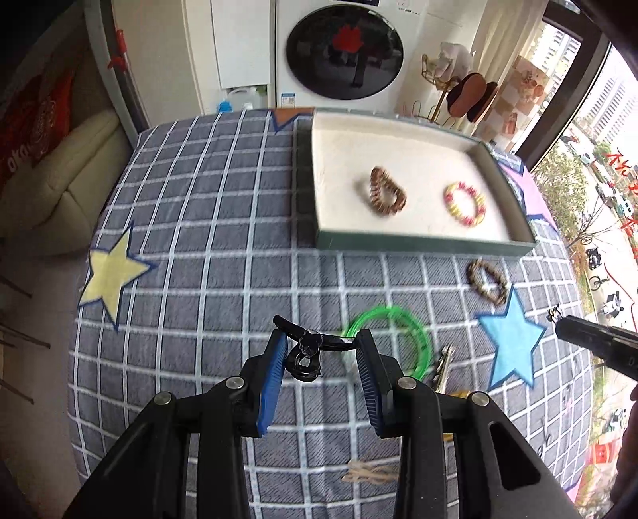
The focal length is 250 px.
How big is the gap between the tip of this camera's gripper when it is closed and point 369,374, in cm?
4.8

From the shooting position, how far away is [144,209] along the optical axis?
24.2cm

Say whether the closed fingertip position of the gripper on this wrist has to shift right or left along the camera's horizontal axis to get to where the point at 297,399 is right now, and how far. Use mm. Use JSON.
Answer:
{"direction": "left", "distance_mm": 19}

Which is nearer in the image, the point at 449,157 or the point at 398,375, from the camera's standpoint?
the point at 398,375

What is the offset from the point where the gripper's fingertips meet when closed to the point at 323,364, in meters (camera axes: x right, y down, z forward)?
(0.002, 0.040, 0.063)

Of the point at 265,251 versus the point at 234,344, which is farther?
the point at 265,251

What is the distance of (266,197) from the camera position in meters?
0.26

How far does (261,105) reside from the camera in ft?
3.27

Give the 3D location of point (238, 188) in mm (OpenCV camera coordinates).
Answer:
(-96, -98, 263)

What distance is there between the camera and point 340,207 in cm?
25.7

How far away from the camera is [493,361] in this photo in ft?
0.66

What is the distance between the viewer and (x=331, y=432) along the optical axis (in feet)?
0.56

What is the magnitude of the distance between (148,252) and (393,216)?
27.3 centimetres

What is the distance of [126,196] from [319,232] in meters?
0.28

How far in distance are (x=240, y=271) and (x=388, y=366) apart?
0.17 metres

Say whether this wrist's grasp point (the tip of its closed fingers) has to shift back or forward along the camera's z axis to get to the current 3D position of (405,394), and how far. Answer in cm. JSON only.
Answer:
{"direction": "back", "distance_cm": 5.8}

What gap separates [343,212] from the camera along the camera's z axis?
0.838 ft

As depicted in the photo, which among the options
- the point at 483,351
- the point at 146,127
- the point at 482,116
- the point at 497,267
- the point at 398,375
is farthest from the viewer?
the point at 482,116

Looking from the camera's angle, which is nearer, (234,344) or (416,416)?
(416,416)

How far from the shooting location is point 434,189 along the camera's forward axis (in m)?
0.28

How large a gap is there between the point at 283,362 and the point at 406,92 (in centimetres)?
129.2

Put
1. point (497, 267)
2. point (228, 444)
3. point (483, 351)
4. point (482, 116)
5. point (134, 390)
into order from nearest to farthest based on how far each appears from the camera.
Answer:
point (228, 444) < point (134, 390) < point (483, 351) < point (497, 267) < point (482, 116)

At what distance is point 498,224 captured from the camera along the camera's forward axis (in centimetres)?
27.5

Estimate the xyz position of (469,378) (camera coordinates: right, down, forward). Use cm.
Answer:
(14.6, 10.3, 19.5)

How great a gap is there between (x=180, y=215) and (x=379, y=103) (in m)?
1.15

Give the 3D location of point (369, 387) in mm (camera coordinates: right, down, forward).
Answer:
(18, 43, 85)

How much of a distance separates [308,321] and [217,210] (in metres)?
0.16
